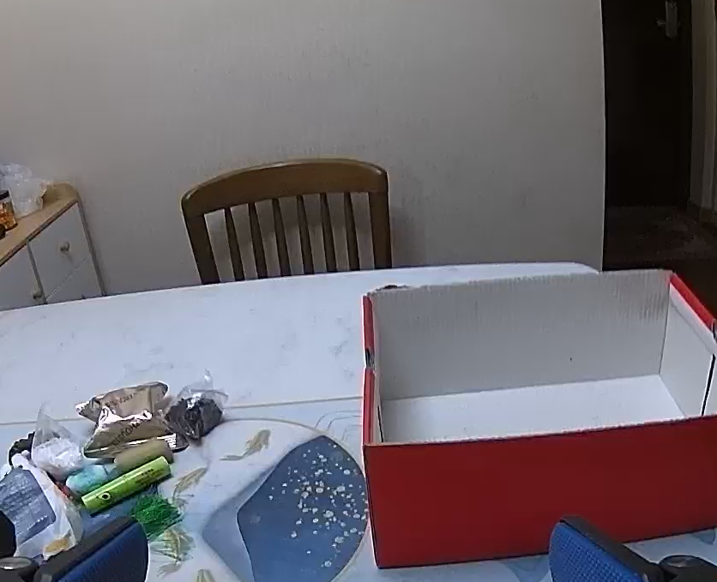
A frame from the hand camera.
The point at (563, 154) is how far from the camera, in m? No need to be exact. 1.32 metres
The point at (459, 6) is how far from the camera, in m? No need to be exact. 1.21 metres
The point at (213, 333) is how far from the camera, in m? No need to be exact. 0.72 metres
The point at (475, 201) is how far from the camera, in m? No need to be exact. 1.37 metres
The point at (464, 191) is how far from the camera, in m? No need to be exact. 1.37 metres
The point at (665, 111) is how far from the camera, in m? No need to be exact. 2.75 metres
